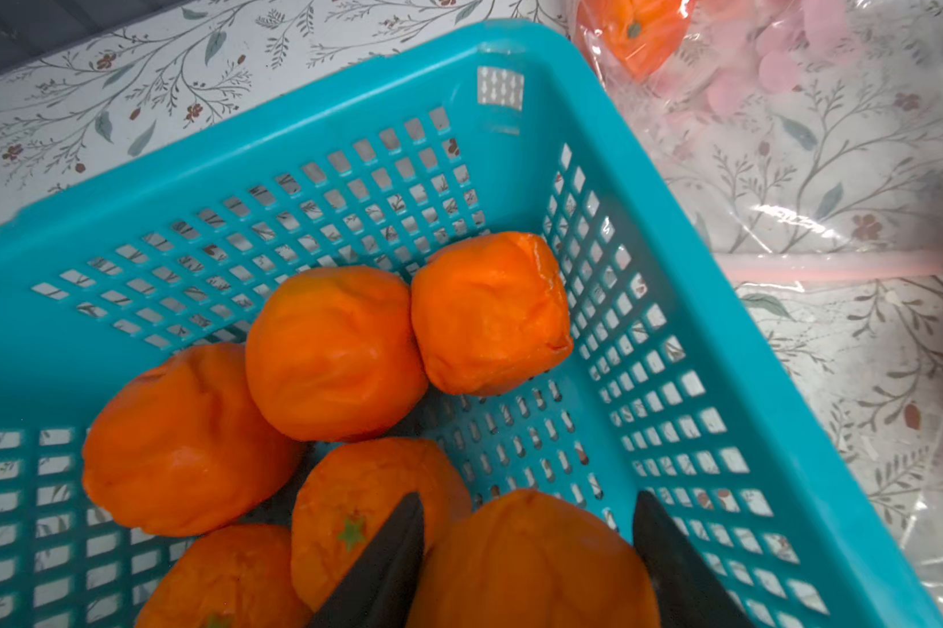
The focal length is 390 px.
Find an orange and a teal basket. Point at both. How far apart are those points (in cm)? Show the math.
Orange: at (187, 459), depth ≈ 14.0 cm
Teal basket: at (466, 137), depth ≈ 15.9 cm
Offset in the image plane ≈ 15.2 cm
Depth offset = 15.9 - 14.0 = 1.9 cm
Distance = sqrt(offset in the image plane^2 + depth offset^2) = sqrt(15.2^2 + 1.9^2) = 15.3 cm
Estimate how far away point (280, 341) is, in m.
0.143
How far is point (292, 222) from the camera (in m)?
0.165
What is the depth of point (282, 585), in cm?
13.9
